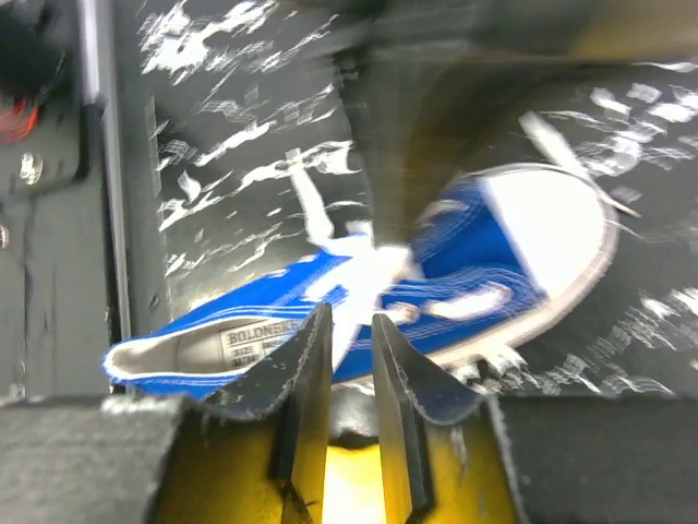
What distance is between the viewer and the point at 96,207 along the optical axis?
305 millimetres

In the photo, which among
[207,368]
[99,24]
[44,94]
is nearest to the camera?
[207,368]

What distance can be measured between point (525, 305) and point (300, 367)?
0.149m

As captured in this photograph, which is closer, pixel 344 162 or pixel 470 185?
pixel 470 185

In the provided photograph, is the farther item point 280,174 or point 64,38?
point 64,38

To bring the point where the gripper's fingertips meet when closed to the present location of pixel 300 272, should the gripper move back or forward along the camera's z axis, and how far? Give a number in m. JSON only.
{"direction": "forward", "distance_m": 0.065}

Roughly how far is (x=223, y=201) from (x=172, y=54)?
0.456ft

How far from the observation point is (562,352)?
23.2 cm

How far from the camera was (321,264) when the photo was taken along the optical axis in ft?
0.692

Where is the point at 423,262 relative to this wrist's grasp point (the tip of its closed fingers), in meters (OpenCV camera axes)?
(0.037, -0.021, 0.063)

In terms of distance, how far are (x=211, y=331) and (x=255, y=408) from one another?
0.188 metres

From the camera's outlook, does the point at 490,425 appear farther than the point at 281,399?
No

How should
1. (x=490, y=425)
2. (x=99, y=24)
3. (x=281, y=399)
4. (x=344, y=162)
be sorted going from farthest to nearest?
(x=99, y=24) → (x=344, y=162) → (x=281, y=399) → (x=490, y=425)

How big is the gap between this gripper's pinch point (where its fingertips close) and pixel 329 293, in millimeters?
47

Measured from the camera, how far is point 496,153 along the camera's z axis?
26.7 centimetres

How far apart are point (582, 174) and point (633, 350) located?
103 millimetres

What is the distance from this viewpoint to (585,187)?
213 mm

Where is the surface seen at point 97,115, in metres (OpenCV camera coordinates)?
(-0.198, -0.117, 0.327)

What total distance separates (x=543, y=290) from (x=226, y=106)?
0.815 ft

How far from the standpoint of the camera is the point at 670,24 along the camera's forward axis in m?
0.071

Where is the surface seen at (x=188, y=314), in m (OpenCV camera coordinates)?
(-0.085, 0.025, 0.219)

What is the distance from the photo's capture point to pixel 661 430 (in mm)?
32

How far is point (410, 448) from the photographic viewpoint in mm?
78

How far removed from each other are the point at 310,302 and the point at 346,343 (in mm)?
25

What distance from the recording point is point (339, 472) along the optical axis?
0.639 feet

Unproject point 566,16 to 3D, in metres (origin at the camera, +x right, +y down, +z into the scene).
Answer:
(0.036, -0.043, 0.072)

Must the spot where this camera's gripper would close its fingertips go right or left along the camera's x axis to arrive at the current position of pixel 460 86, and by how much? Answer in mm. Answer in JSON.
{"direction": "right", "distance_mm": 25}
